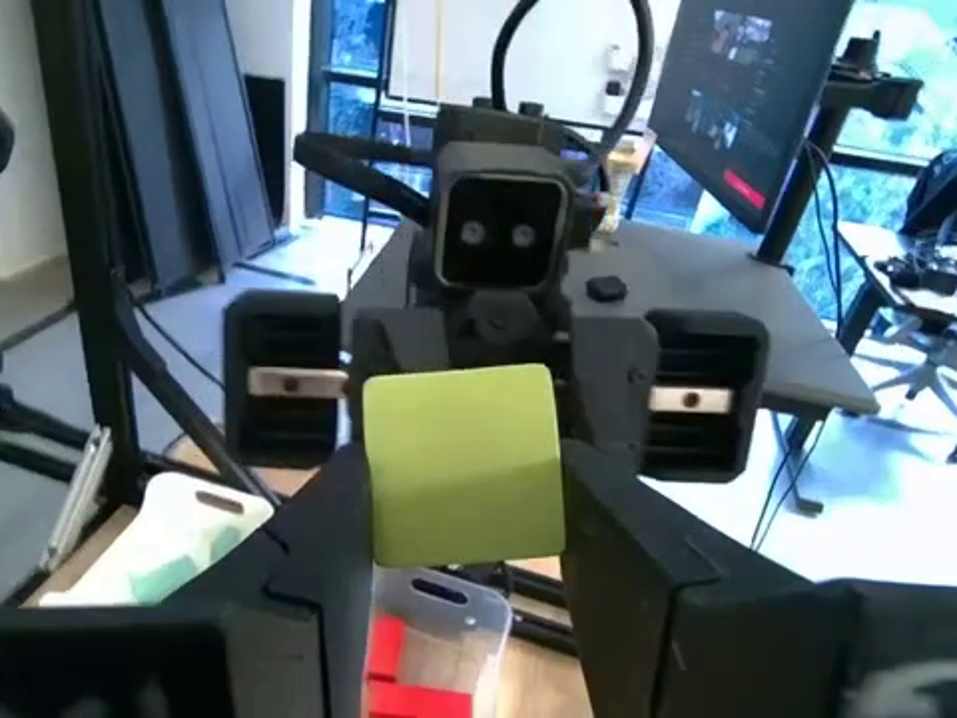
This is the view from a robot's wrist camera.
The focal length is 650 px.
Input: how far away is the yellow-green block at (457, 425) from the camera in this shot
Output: 100 mm.
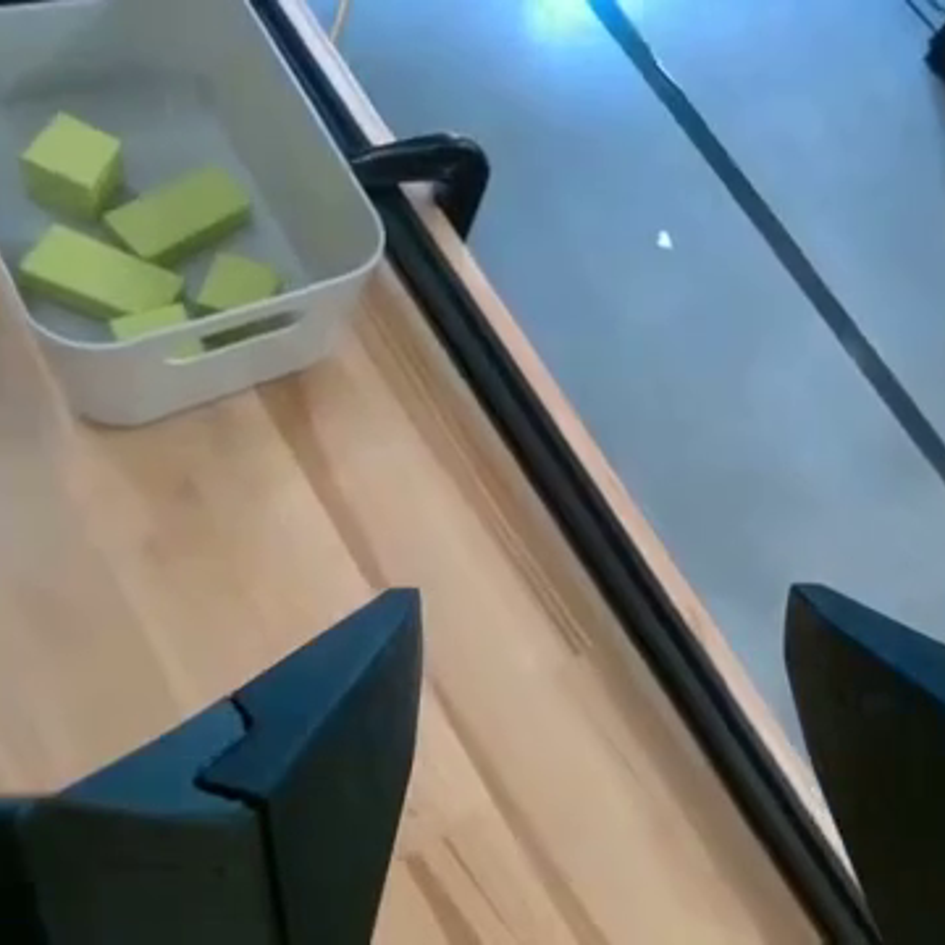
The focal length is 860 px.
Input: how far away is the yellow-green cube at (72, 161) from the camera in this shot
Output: 371 mm.
